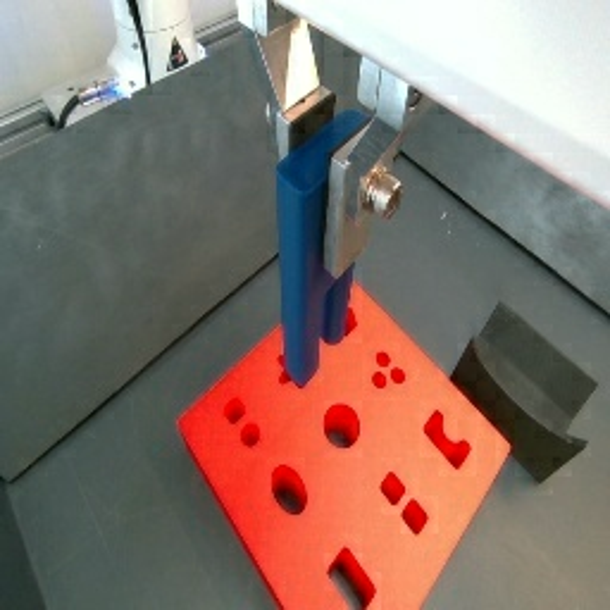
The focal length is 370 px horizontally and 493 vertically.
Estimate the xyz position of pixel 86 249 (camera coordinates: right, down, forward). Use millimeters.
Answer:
(-223, -46, 391)

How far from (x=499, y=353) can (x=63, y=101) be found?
75.4cm

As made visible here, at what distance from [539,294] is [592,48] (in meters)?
0.541

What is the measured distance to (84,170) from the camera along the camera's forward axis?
0.384 metres

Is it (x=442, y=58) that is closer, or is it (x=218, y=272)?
(x=442, y=58)

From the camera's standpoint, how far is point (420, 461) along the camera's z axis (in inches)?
13.64

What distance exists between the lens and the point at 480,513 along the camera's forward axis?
375 millimetres

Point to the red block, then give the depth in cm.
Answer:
(332, 468), 34.1 cm

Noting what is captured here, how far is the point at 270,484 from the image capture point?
0.333m

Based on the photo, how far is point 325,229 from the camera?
0.131 meters

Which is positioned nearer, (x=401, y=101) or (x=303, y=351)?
(x=401, y=101)

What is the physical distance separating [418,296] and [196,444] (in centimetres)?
31.9

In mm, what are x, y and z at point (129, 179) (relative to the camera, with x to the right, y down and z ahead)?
(-186, -106, 410)

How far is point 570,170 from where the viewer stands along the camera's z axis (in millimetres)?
63

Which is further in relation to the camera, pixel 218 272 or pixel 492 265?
pixel 492 265

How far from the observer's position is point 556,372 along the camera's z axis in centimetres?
42.6

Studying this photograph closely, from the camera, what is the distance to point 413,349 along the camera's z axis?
404 millimetres

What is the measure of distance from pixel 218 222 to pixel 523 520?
41.8cm
